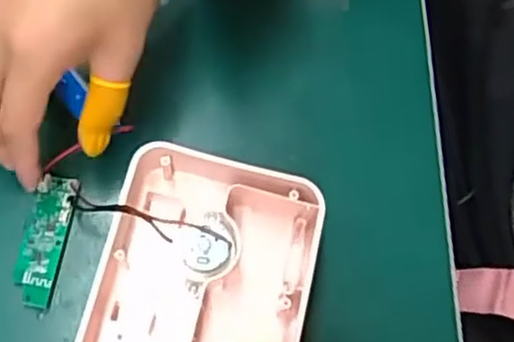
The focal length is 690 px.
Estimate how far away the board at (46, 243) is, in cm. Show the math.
Edges: (61, 177), (26, 306)
Physical span: about 7.2 cm
Span in the image = sqrt((61 - 26)^2 + (306 - 177)^2) = 134 px
Distance = focal length * physical span / span in the image = 690 * 7.2 / 134 = 37.1 cm
